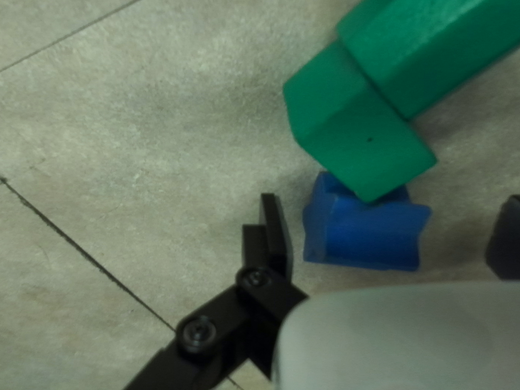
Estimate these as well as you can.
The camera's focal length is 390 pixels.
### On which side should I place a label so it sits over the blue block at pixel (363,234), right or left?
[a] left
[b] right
b

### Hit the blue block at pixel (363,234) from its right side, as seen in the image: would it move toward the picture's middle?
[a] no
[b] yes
b

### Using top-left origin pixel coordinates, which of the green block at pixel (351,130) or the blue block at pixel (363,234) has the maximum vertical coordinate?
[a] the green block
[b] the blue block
b

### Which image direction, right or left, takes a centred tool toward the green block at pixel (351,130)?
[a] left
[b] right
b

